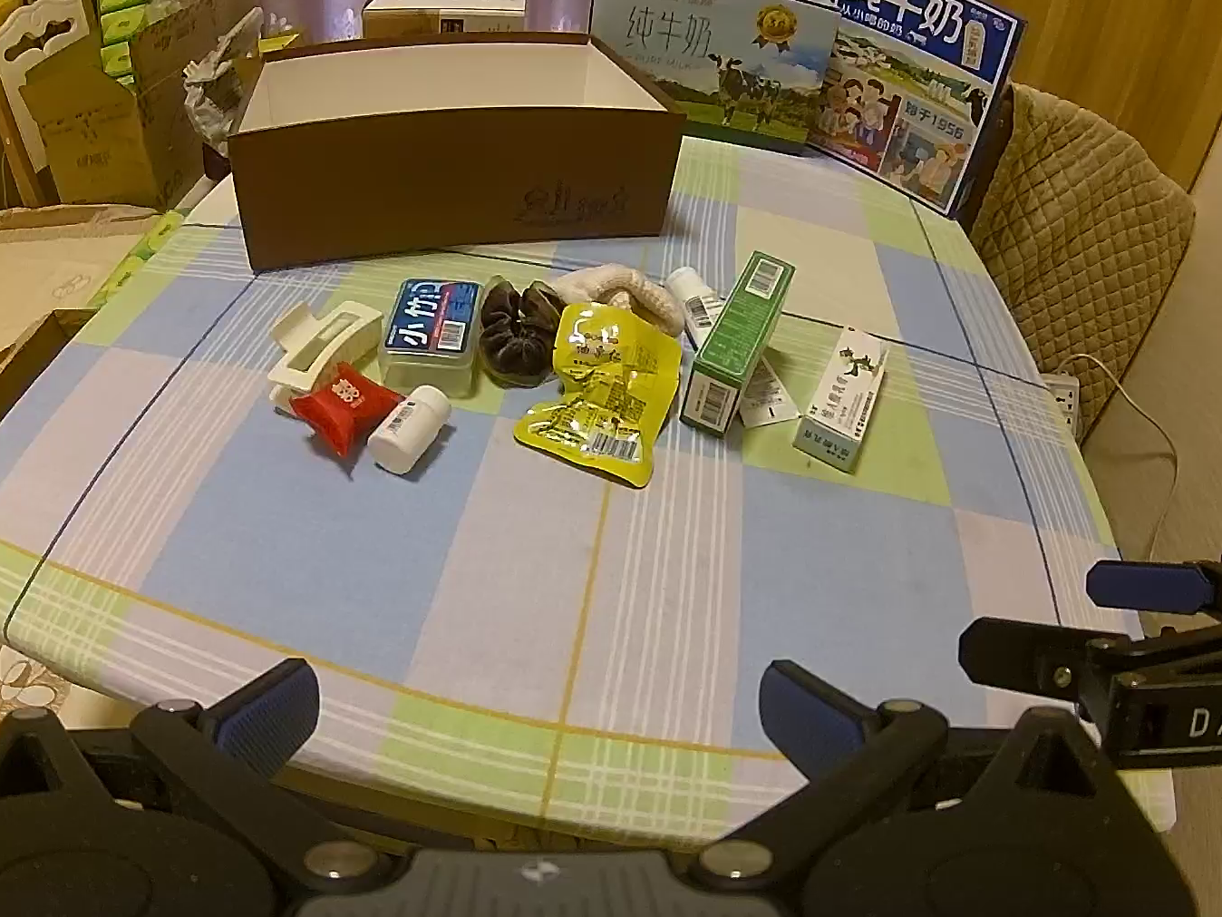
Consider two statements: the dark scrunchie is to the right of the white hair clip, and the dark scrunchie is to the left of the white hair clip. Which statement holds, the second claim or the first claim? the first claim
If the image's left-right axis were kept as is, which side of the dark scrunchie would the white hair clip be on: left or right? left
